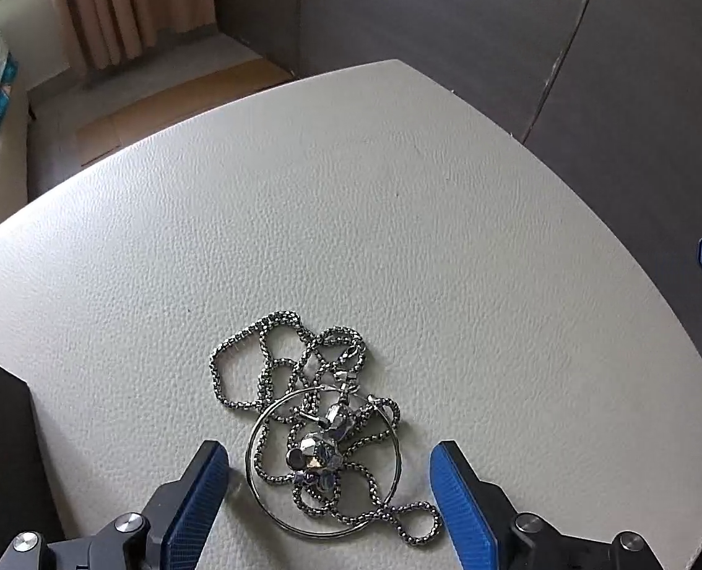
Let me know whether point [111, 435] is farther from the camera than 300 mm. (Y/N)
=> N
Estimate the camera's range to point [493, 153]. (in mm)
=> Point [493, 153] sits about 205 mm away.
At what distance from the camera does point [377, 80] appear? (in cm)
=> About 23.9 cm.
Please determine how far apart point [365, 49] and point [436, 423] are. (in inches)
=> Roughly 34.4 in in a straight line.
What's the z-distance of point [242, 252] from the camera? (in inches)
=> Looks like 6.1 in.
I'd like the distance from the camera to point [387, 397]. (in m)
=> Around 0.127 m.
